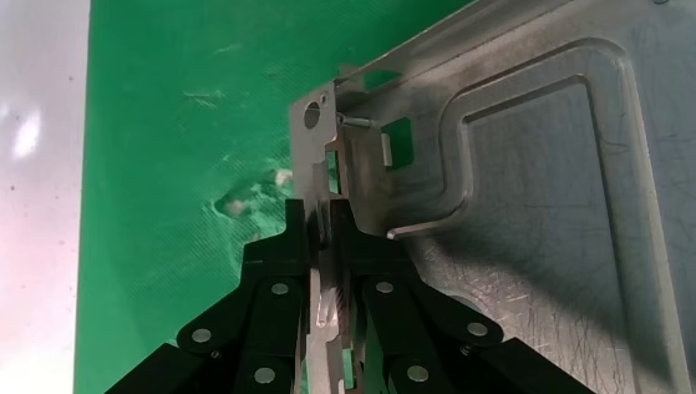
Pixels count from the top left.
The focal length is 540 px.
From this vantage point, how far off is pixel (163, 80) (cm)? 25.5 centimeters
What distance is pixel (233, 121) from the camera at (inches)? 9.2 inches
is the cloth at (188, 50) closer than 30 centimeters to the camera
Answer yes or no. yes
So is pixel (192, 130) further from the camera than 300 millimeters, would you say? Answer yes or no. no
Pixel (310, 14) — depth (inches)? 8.6 inches
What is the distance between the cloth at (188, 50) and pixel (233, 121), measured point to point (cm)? 4.6 centimeters
